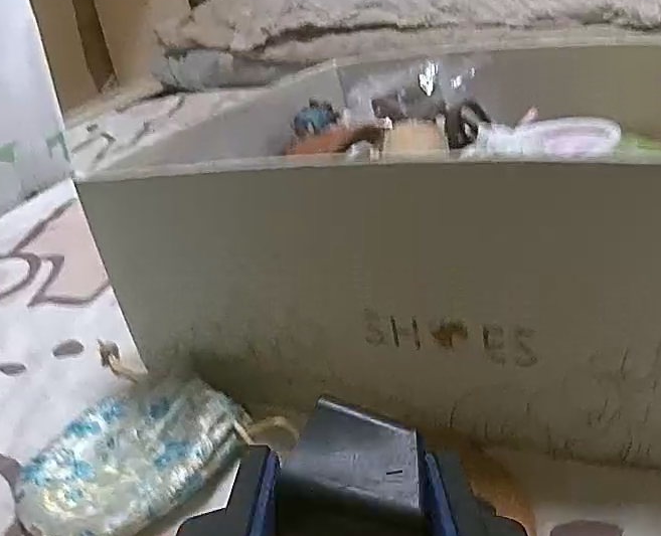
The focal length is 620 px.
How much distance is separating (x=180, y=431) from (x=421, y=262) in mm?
133

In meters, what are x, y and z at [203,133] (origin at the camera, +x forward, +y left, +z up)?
(0.359, 0.075, 0.081)

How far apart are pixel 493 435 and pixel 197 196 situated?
0.476 feet

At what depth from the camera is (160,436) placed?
0.262 metres

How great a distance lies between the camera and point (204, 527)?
8.9cm

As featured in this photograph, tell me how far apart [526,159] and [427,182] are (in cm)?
3.2

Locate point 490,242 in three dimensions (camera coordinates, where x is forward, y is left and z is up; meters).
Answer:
(0.183, -0.048, 0.008)

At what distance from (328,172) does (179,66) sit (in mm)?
955

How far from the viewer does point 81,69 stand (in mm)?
1221

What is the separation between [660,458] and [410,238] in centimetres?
11.5

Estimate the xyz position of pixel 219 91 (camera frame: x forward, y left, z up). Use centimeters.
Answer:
(101.4, 18.8, 30.1)

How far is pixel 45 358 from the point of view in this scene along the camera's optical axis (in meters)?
0.365

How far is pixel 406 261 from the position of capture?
0.203 metres

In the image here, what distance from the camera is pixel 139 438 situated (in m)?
0.265

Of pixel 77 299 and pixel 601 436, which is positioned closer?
pixel 601 436

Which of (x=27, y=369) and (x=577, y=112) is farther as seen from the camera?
(x=577, y=112)

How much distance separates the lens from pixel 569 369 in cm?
18.8

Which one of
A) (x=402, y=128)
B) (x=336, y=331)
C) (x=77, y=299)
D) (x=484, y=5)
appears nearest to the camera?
(x=336, y=331)

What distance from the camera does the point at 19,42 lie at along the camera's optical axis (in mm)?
622

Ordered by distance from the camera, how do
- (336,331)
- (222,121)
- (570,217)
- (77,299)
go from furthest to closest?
(77,299), (222,121), (336,331), (570,217)

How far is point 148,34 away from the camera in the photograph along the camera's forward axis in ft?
3.833

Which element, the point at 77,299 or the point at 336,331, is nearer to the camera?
the point at 336,331

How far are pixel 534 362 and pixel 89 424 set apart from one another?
0.210 metres
